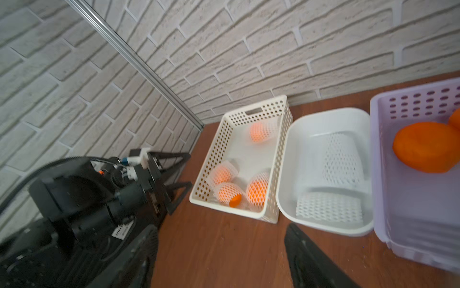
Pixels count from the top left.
What's the left/right, up/down, in/out move that gets the jaws onto the single purple basket at pixel (410, 99)? Answer in centimetres. Roughly is fine. right 34, up 2, forward 23
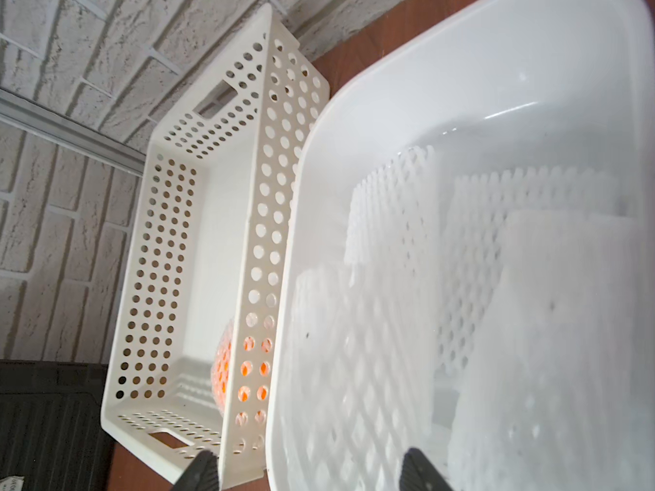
What's the left/right, up/down, in/out move that gets the jaws onto the white oblong plastic tub at pixel (491, 57)? Answer in centimetres. Roughly is fine. right 9, up 11, forward 13
